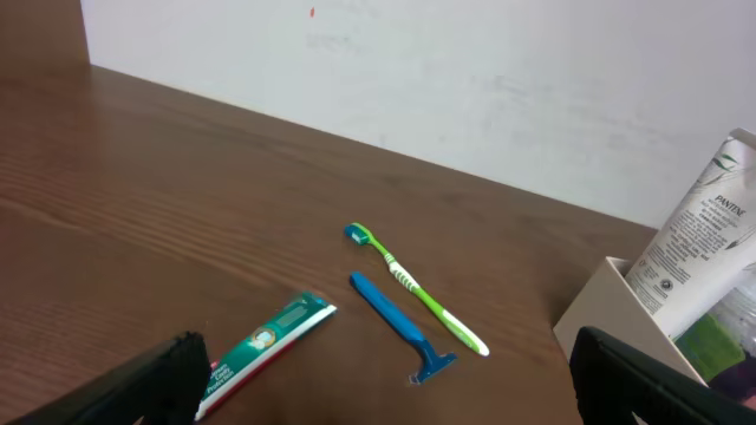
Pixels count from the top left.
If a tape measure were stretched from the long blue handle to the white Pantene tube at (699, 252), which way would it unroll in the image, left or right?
right
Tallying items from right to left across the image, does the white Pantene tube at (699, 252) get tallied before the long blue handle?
yes
